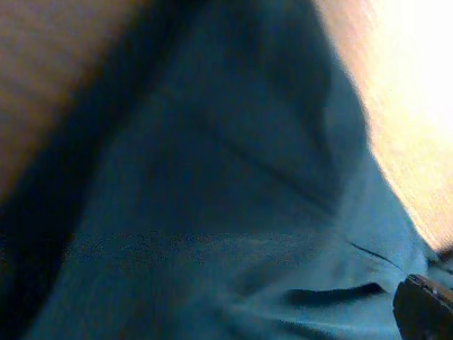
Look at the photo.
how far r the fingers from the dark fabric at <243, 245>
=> 37 millimeters
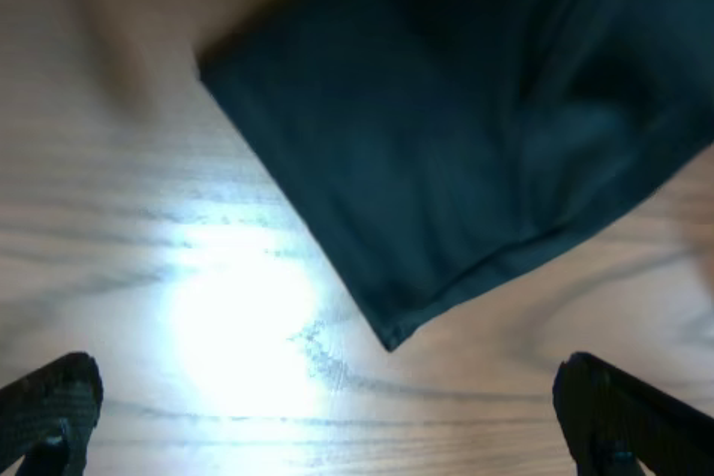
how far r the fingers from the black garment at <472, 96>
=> 109 millimeters
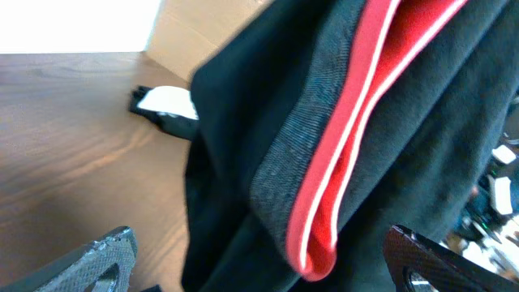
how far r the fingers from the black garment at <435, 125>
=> 104 millimeters
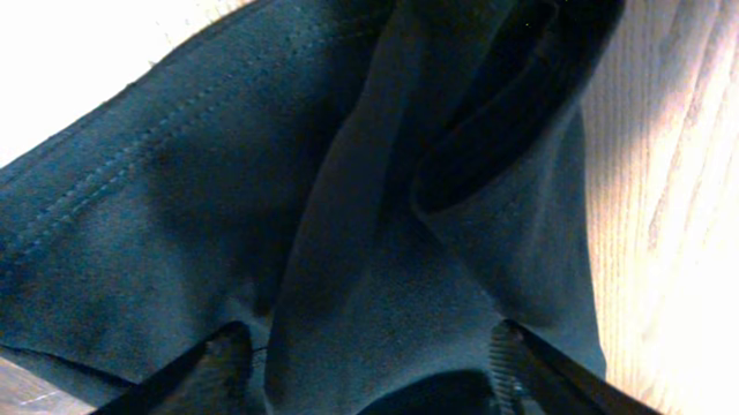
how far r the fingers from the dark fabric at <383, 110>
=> 57 millimeters
